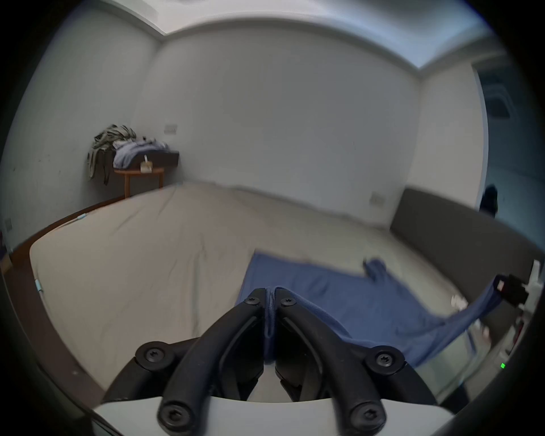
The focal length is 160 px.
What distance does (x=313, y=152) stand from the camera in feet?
4.204

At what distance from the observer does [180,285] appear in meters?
0.334

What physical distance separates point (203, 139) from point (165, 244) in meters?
1.248

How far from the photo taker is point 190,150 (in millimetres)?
1369

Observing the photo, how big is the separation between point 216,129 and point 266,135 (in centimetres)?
47.3

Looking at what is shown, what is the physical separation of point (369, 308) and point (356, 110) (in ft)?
4.903

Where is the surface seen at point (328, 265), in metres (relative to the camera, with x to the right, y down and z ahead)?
(0.208, 0.173, 0.562)

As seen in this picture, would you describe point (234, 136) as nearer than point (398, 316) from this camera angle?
No

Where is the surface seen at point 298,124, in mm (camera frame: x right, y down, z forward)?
(217, -800, 1212)

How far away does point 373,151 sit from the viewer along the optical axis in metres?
1.198

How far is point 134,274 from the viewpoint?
304mm

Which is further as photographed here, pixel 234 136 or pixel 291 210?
pixel 234 136

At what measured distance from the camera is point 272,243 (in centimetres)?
63.6

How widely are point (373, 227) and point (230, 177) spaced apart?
4.520 ft

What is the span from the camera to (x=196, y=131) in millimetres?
1300

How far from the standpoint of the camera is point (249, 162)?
1369 millimetres

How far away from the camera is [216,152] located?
135.8 centimetres

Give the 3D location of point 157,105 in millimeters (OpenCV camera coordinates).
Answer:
(-1306, -1283, 1208)

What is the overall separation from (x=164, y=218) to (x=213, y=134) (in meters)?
1.057

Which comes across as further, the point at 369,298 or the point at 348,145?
the point at 348,145

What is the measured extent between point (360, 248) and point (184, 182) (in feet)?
4.473
